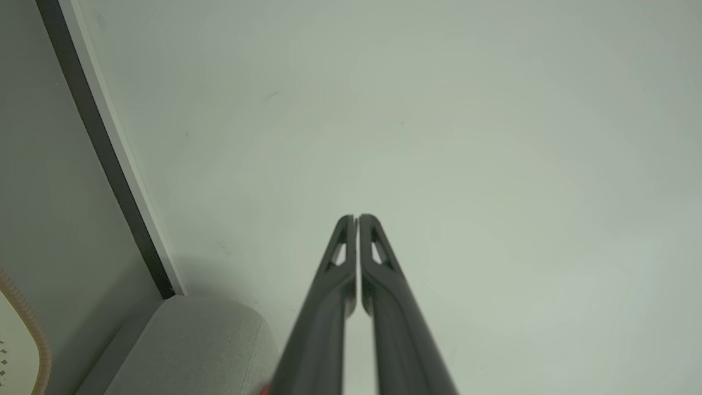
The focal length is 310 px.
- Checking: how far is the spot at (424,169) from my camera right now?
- About 632 mm.
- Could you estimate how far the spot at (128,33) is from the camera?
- About 498 mm.
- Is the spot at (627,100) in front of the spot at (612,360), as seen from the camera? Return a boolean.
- true
